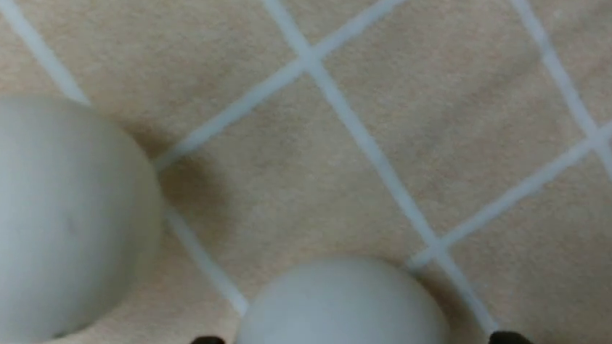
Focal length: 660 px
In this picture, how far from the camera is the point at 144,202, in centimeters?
10.3 cm.
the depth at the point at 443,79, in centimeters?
12.9 cm.
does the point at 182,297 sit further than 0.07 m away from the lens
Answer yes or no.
Yes.
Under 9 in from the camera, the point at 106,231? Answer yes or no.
Yes.
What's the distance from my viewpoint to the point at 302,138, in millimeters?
129 mm.
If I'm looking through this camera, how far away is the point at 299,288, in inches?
4.3 in.
